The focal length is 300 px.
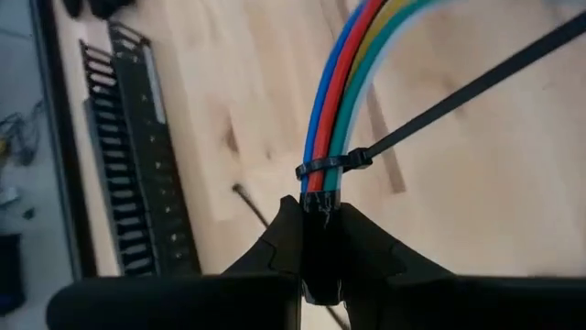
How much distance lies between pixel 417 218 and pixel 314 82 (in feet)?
0.450

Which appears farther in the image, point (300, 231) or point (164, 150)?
point (164, 150)

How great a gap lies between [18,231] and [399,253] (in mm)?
2613

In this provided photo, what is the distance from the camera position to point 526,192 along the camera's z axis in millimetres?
193

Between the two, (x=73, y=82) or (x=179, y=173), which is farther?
(x=73, y=82)

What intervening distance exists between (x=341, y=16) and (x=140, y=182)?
228 mm

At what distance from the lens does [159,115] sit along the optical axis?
31.2 cm

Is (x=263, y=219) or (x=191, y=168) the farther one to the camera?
(x=191, y=168)

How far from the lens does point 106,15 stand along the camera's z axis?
0.338m

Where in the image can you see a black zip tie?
[334,165]

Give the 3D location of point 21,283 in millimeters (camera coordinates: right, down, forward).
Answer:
(-1748, 737, 1876)

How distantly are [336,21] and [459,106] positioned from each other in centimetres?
12.0

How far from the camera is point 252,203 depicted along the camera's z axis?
10.72 inches

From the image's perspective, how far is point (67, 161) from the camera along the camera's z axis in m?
0.360

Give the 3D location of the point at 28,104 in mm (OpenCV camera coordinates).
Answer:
(-1722, -414, 1895)

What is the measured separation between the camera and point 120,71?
0.292 m

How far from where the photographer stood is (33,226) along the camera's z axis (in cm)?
184.6

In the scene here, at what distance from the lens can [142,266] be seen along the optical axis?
10.53 inches
